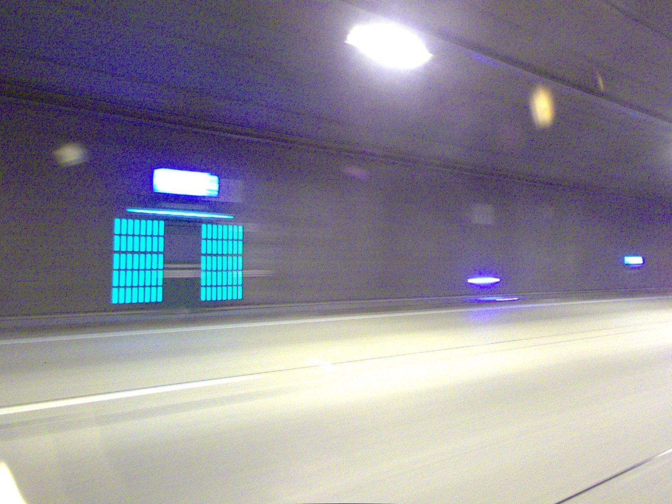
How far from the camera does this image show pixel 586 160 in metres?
14.6

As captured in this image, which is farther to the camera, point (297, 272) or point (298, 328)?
point (297, 272)

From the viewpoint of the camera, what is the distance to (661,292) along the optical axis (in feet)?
54.4

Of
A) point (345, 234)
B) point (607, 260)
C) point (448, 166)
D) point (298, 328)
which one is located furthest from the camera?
point (607, 260)

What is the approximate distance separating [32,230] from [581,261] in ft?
61.5

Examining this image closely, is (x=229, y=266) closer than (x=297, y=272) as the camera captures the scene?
Yes

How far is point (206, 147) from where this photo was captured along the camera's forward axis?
10.0 meters

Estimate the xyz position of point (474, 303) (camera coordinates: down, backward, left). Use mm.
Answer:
(1482, -12150, -4126)

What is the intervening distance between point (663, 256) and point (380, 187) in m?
17.5

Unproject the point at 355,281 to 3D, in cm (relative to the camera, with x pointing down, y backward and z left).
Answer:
(83, -1193, -55)

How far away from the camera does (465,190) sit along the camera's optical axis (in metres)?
14.1

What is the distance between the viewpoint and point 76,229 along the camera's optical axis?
8.70 m

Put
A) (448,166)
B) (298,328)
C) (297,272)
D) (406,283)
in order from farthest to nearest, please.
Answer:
(448,166), (406,283), (297,272), (298,328)

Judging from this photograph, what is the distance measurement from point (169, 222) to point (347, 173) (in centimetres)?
497

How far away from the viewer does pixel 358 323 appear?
868 cm

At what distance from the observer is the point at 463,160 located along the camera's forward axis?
13.7 meters

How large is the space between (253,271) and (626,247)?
17825 mm

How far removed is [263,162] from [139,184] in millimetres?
2942

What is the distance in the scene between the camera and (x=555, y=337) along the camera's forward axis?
747 centimetres

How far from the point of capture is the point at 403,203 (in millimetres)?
12904

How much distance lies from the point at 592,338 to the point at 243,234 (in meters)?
7.83

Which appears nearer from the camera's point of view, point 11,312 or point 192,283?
point 11,312

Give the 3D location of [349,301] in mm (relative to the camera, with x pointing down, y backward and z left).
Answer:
(1308, -11249, -380)
